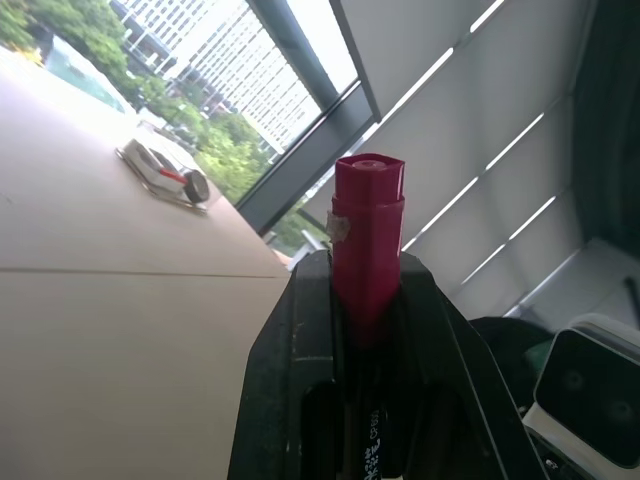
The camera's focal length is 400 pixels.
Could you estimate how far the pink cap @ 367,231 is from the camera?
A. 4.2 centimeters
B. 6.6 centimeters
B
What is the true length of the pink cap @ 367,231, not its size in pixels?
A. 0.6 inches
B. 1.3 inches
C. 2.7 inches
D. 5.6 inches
B
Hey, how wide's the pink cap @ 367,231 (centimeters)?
1.2 centimeters
